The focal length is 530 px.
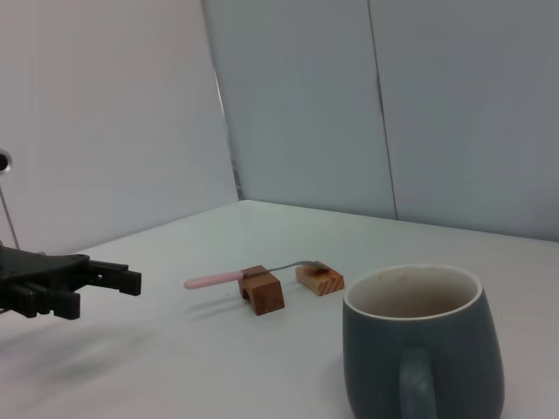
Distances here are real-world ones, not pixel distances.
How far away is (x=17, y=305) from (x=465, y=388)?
325 millimetres

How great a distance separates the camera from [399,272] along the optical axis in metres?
0.361

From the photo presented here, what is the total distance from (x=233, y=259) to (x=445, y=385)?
0.459m

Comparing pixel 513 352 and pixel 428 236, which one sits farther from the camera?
pixel 428 236

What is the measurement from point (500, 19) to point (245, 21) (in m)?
0.471

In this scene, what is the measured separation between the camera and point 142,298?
631 millimetres

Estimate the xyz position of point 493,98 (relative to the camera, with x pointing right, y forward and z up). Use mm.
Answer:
(236, 604, 127)

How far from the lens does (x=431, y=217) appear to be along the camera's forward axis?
72.9 centimetres

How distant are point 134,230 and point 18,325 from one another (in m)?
0.372

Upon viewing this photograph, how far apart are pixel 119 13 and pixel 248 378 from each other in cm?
72.2

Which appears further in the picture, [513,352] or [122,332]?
[122,332]

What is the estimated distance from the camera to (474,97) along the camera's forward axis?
24.51 inches

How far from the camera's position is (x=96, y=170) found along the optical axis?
91.5 centimetres

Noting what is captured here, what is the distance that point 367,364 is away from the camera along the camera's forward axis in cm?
30.7

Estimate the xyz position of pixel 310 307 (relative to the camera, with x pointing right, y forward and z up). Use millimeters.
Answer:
(25, 525, -97)

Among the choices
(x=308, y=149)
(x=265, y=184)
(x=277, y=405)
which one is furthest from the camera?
(x=265, y=184)

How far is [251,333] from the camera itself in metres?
0.493

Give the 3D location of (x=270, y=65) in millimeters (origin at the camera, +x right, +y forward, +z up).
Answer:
(-26, 900, 246)

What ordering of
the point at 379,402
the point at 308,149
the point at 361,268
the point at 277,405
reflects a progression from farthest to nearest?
the point at 308,149, the point at 361,268, the point at 277,405, the point at 379,402

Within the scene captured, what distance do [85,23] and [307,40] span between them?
369 millimetres

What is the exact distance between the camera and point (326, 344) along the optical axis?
0.449m

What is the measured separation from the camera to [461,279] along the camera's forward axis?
335 millimetres
